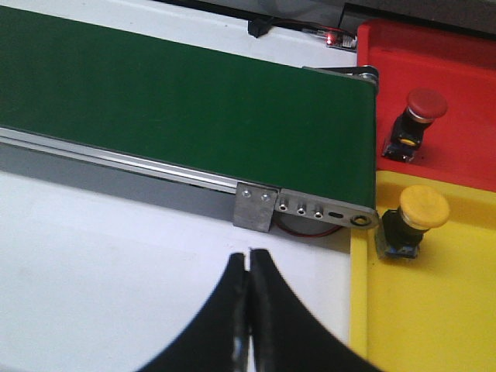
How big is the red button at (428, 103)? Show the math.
Real size ~ 3.6 cm
Edge pixels: (408, 103), (446, 103)
Size in pixels = 446 - 408 = 38 px
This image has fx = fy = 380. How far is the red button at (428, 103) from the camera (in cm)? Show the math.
Distance = focal length * real size / size in pixels = 380 * 3.6 / 38 = 36.0 cm
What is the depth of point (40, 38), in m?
0.379
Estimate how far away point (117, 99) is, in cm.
34.3
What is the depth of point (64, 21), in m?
0.398
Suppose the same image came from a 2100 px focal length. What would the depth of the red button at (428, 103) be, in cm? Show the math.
Distance = focal length * real size / size in pixels = 2100 * 3.6 / 38 = 198.9 cm
